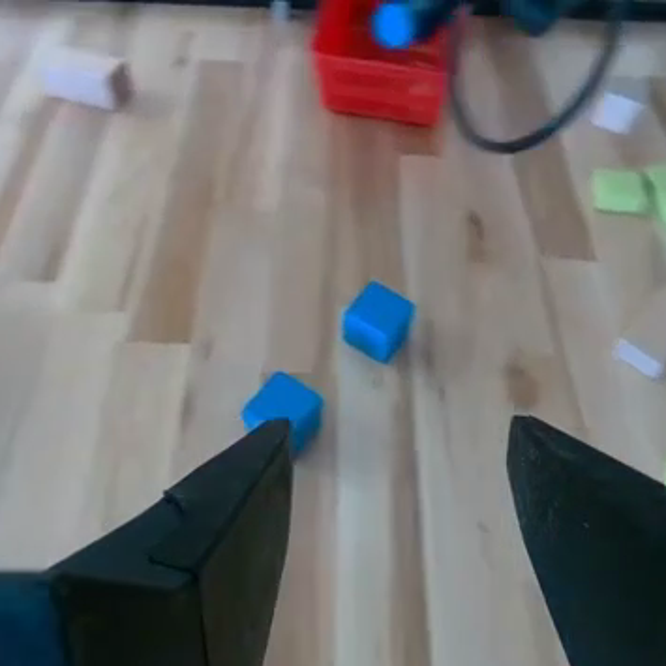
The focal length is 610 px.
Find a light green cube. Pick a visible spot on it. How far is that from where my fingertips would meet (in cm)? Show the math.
Where the fingertips would meet: pixel (409, 450), depth ≈ 11.0 cm
Light green cube: pixel (618, 186), depth ≈ 44.1 cm
Ahead = object depth − fingertip depth = 44.1 − 11.0 = 33.1 cm
Right of the fingertips ≈ 18.3 cm
Down from the fingertips ≈ -13.3 cm
Distance = √(ahead² + right² + down²) = √(33.1² + 18.3² + (-13.3)²) = 40.1 cm
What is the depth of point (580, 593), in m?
0.080
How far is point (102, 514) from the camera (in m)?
0.307
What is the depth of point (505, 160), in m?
0.468
